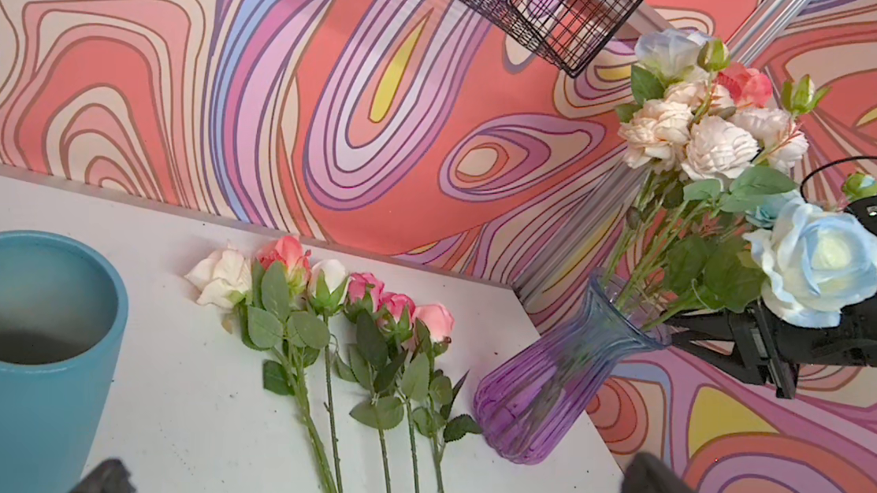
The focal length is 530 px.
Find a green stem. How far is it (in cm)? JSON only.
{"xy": [379, 429], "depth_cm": 53.6}
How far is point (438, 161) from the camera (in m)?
0.763
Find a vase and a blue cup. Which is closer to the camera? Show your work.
Vase: pixel (536, 393), depth: about 59.7 cm
Blue cup: pixel (1, 403), depth: about 19.5 cm
Depths: 19.5 < 59.7
Answer: blue cup
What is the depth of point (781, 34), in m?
0.754
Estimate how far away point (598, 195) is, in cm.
90.1
